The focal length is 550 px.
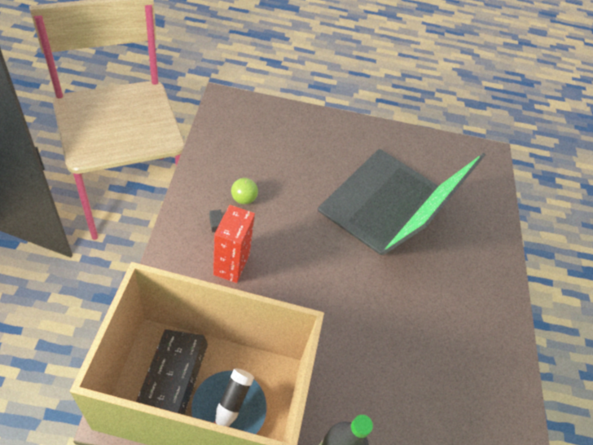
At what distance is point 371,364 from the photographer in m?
1.223

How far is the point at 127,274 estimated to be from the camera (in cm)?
102.4

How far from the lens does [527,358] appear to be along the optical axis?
1288 mm

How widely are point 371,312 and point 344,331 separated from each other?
0.085 m

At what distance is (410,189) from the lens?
1.536m

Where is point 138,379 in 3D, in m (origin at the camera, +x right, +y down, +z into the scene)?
(-0.327, 0.326, 1.127)

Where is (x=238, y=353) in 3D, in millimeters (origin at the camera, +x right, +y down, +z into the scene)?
(-127, 286, 1191)

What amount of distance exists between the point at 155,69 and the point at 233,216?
1.268 meters

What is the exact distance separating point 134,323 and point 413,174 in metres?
0.877

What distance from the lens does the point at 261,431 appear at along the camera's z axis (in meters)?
1.100

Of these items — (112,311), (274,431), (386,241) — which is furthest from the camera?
(386,241)

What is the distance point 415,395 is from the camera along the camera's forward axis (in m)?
1.195

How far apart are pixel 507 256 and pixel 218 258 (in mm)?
772

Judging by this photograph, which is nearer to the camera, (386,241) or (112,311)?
(112,311)

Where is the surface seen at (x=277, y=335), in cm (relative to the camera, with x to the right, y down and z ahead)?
(-4.0, 23.4, 112.9)

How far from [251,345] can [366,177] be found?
60.3cm

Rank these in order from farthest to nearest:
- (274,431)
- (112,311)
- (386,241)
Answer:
(386,241) → (274,431) → (112,311)

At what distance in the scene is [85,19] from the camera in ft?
6.408

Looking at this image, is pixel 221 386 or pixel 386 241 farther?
pixel 386 241

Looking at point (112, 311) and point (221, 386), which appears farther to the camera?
point (221, 386)

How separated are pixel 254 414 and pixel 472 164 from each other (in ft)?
2.632

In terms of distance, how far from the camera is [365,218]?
145.3cm

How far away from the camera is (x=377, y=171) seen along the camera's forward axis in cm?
156.1
